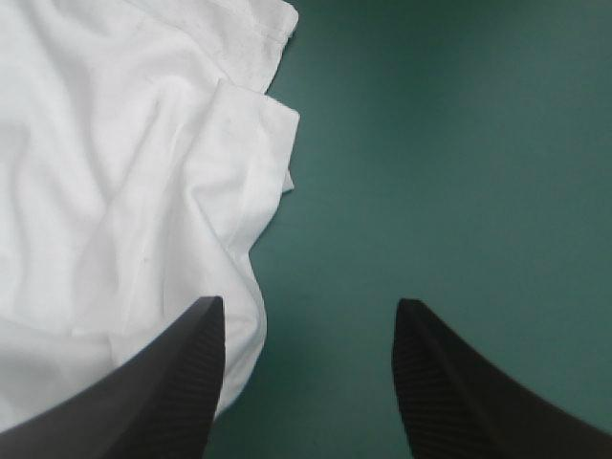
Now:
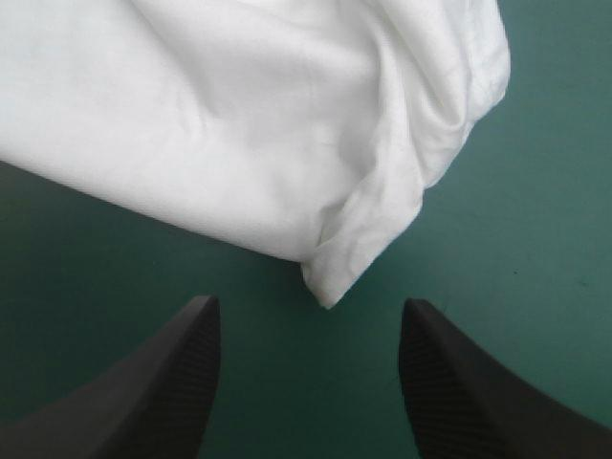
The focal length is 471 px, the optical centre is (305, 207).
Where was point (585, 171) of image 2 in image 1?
[334, 357]
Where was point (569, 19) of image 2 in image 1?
[292, 253]
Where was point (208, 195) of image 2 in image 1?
out of view
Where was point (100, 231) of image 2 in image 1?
out of view
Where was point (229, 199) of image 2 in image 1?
out of view
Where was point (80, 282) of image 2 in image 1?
out of view
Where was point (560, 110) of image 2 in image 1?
[304, 317]
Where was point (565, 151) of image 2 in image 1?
[316, 346]
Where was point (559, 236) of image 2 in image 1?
[330, 413]
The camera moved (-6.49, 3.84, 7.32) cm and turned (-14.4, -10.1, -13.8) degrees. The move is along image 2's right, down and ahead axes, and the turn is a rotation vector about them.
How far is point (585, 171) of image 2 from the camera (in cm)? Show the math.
Same point in image 1: (334, 357)
Lens distortion: small
Without the rotation = (334, 357) rotated by (14.4, 10.1, 13.8) degrees = (393, 249)
Disparity in x = 393 - 585 = -192 px
Pixels from centre = 393 - 305 = 88 px
Depth = (focal length * move right - pixels from centre * move ahead) / disparity = (471 * (-6.49) - 88 * 7.32) / (-192) = (-3056.79 - 644.16) / (-192) = -3700.95 / (-192) = 19.3 cm
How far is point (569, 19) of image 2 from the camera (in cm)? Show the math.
Same point in image 1: (292, 253)
Lens distortion: small
Without the rotation = (292, 253) rotated by (14.4, 10.1, 13.8) degrees = (379, 140)
Disparity in x = 379 - 569 = -190 px
Pixels from centre = 379 - 305 = 74 px
Depth = (focal length * move right - pixels from centre * move ahead) / disparity = (471 * (-6.49) - 74 * 7.32) / (-190) = (-3056.79 - 541.68) / (-190) = -3598.47 / (-190) = 18.9 cm
